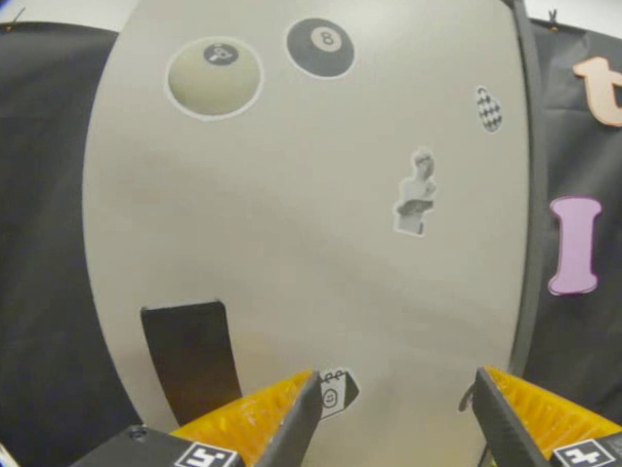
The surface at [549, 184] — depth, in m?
0.718 m
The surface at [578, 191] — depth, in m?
0.685 m
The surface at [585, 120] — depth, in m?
0.656 m
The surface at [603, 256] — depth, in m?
0.661 m
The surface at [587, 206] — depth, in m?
0.673 m
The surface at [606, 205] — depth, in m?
0.651 m
